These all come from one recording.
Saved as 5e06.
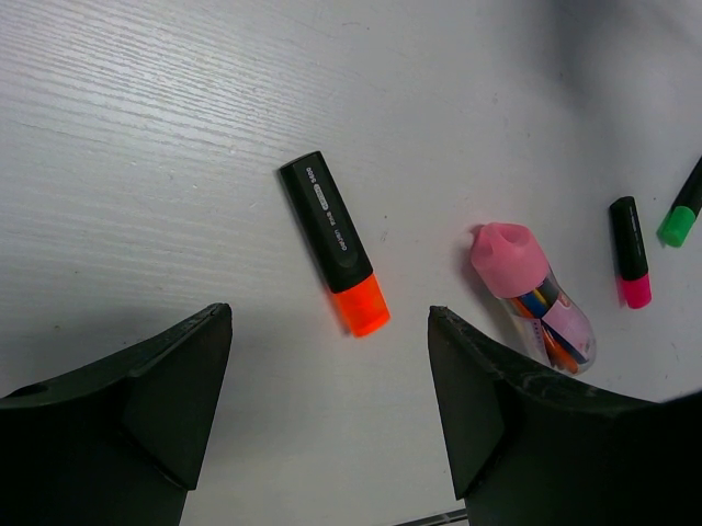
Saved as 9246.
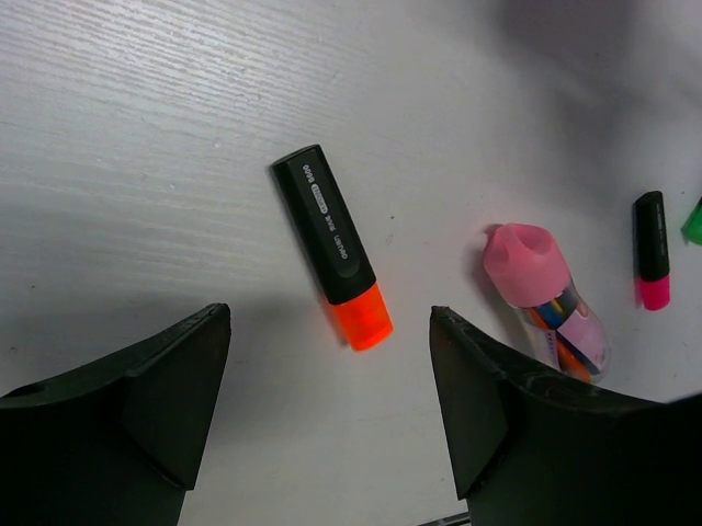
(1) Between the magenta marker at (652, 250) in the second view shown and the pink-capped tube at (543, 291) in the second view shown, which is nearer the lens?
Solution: The pink-capped tube.
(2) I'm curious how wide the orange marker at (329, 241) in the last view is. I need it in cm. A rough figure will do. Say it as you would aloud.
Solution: Three centimetres.
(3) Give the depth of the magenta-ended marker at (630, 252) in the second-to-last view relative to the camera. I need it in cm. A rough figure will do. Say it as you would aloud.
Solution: Thirty-eight centimetres.
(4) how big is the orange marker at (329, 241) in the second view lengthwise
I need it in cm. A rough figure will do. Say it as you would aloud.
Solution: Ten centimetres.
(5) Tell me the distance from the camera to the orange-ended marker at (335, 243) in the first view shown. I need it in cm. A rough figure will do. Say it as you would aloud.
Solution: Twenty-three centimetres.
